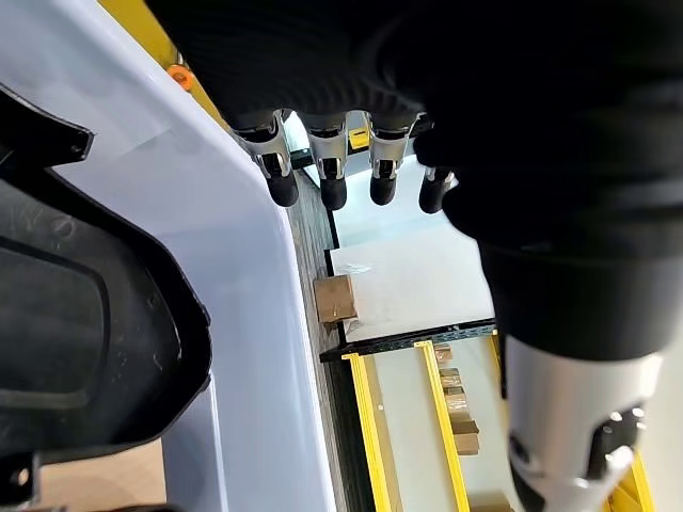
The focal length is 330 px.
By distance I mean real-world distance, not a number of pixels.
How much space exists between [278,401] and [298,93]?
253 mm

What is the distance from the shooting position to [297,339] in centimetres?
29.3

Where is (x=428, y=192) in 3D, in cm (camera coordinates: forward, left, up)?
(18.1, -4.3, 4.5)

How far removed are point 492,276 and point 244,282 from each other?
0.262 meters

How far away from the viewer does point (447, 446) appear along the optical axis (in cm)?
114.5

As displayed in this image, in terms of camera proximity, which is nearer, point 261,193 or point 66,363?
point 66,363

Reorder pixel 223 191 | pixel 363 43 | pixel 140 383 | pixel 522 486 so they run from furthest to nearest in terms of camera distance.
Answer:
1. pixel 223 191
2. pixel 140 383
3. pixel 522 486
4. pixel 363 43

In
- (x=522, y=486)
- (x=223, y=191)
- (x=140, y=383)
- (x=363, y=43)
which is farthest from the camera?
(x=223, y=191)

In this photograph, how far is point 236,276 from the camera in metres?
0.302

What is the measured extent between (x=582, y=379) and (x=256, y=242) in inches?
11.08

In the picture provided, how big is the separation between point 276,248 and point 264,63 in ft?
0.779

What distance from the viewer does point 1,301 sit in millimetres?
157

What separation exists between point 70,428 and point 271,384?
0.137 metres

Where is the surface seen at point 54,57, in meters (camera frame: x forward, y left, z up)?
(0.172, 0.153, 0.114)

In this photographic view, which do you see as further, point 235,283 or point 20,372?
point 235,283

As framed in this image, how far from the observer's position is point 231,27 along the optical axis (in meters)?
0.068

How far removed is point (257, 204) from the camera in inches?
12.08

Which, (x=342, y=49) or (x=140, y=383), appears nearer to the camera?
(x=342, y=49)

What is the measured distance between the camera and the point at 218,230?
30.8 centimetres

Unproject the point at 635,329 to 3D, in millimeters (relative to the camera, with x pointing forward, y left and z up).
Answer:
(58, -49, -9)

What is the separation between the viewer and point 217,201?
0.972 ft

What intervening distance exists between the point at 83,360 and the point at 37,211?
0.084 metres

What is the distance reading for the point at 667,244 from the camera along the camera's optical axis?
0.053m
